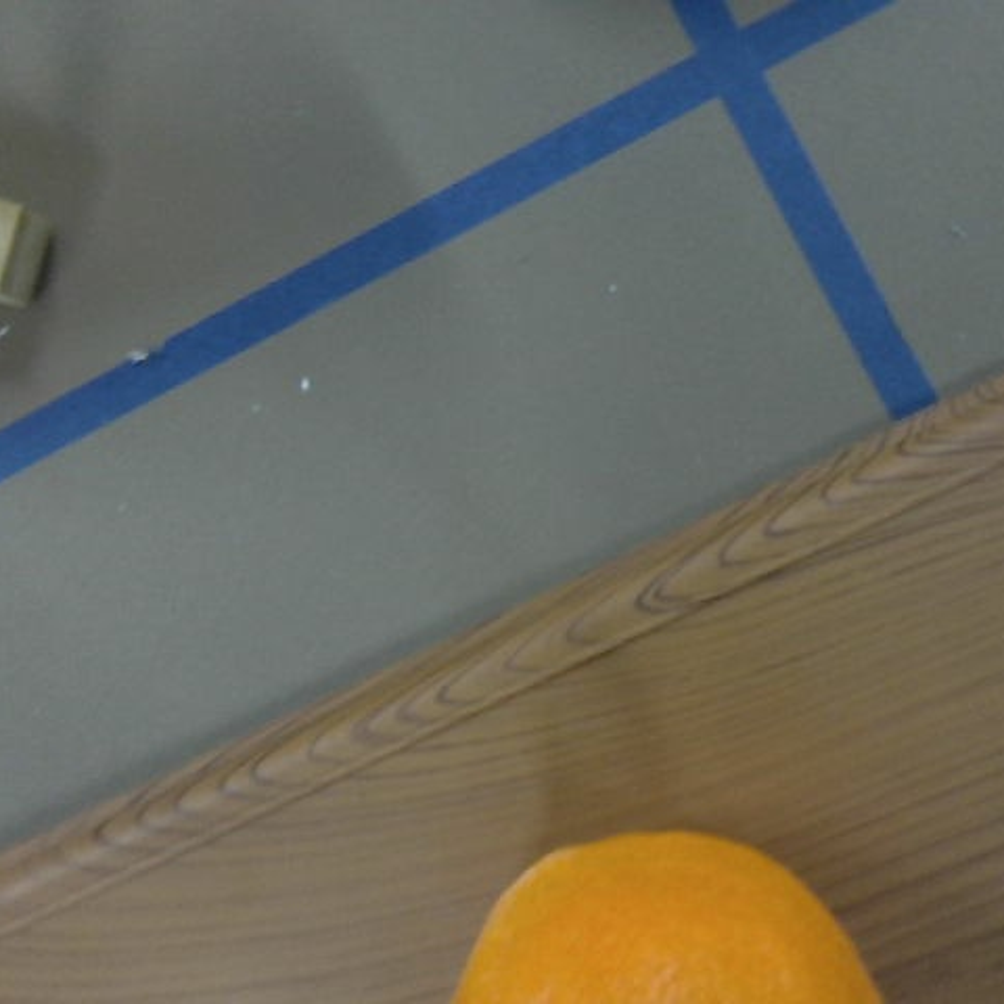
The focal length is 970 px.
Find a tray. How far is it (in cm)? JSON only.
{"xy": [967, 670], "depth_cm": 17.8}
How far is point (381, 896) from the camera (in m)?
0.183
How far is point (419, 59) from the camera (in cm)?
20.3
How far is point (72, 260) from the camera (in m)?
0.205
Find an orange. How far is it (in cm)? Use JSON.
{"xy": [632, 919], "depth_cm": 13.7}
